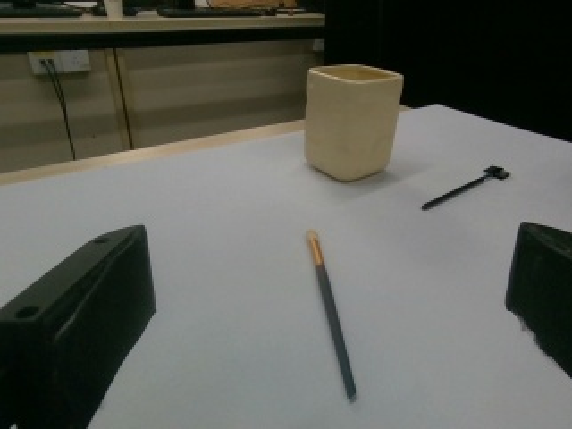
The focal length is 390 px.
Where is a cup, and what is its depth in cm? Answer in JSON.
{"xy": [353, 92], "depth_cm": 37.8}
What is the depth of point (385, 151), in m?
0.44
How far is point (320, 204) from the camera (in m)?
0.39
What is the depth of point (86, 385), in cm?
6.6
